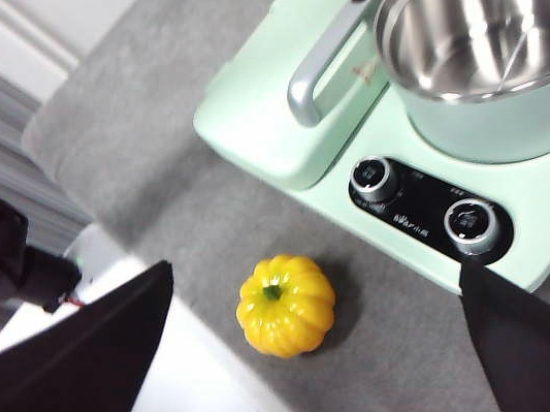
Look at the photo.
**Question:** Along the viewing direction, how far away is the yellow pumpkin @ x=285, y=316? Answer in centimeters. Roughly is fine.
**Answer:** approx. 36cm

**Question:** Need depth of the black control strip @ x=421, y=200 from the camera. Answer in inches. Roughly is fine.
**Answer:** approx. 14in

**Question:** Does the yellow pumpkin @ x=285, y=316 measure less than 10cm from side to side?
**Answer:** yes

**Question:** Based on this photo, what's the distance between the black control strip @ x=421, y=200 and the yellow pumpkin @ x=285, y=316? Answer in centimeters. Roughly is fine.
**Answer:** approx. 14cm

